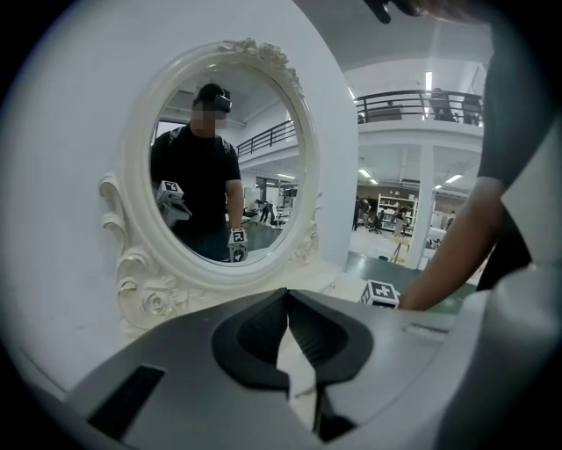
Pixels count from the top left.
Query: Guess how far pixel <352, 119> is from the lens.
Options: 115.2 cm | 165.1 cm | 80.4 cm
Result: 80.4 cm
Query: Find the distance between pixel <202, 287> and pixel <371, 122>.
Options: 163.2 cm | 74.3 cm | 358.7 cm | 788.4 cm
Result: 358.7 cm
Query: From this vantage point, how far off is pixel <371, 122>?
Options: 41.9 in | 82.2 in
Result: 82.2 in
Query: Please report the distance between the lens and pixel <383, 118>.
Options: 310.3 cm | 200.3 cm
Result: 200.3 cm
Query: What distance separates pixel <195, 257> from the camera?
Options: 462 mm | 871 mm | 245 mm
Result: 245 mm
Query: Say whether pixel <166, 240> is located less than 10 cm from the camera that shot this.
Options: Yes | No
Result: No
